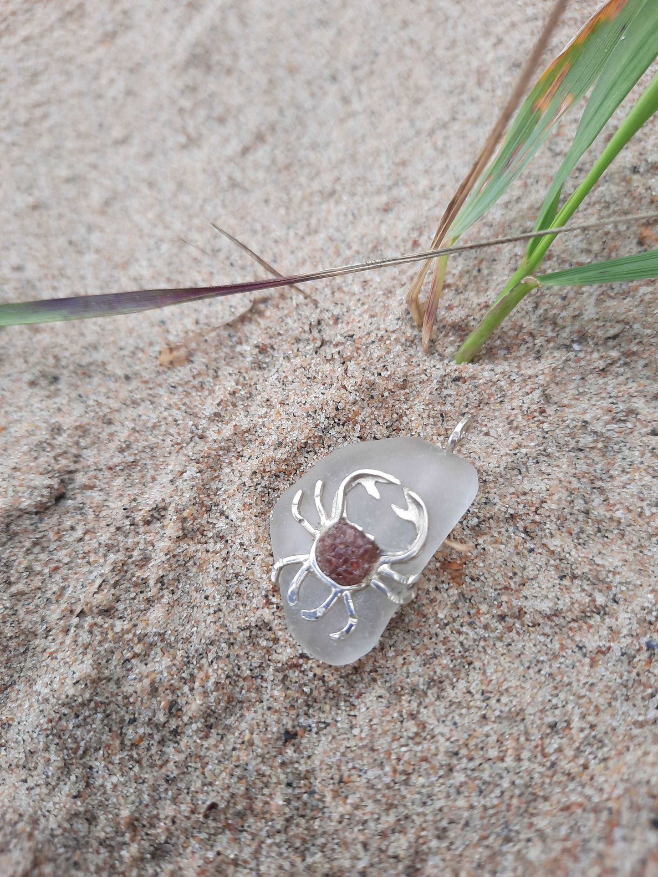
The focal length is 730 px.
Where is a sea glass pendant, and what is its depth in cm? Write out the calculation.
Position in the image: (364, 538)
Edge pixels: (294, 636), (466, 418)
Size in pixels = √((466 - 294)² + (636 - 418)²) = 278 px
Physical size ≈ 3.9 cm
Depth = focal length · physical size / size in pixels = 730 · 3.9 / 278 = 10.2 cm
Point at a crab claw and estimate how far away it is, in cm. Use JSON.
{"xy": [365, 481], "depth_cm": 10.5}
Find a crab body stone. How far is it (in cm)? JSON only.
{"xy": [346, 554], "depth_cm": 10.1}
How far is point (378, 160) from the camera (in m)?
0.14
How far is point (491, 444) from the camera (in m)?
0.11
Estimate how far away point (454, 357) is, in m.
0.12
